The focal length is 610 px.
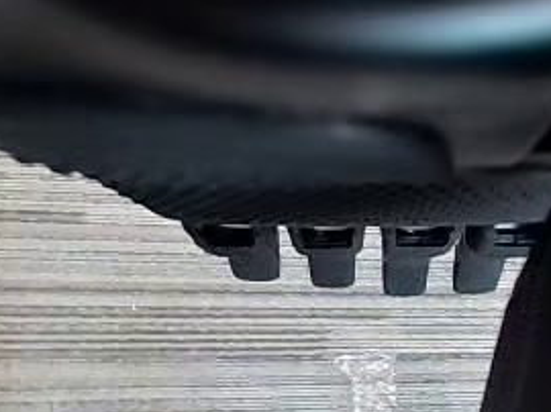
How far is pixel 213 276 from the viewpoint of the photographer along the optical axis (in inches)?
21.96

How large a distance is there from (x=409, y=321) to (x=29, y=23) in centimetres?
53.7

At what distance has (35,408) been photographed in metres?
0.51

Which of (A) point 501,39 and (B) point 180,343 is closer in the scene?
(A) point 501,39

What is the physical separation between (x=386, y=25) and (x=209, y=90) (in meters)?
0.01

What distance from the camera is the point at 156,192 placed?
7.2 cm

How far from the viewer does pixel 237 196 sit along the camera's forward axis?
0.07 meters

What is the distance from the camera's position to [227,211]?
0.08m

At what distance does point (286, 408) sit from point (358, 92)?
1.671 feet

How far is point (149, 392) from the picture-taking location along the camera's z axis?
52.2cm

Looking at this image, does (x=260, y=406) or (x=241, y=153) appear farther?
(x=260, y=406)

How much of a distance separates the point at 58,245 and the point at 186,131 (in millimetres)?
532

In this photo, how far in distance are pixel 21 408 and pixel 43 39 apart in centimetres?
52.9

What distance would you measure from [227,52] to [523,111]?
24mm

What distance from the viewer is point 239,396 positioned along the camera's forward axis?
525 mm

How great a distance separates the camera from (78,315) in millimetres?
540

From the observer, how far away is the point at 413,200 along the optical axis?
0.07 meters

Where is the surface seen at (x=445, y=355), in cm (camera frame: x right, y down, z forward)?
(16.2, 14.0, 55.0)

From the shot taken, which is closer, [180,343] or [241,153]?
[241,153]

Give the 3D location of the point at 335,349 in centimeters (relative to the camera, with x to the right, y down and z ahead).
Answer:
(5.4, 13.1, 54.4)

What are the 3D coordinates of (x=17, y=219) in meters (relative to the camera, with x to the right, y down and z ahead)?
(-0.214, 0.016, 0.564)
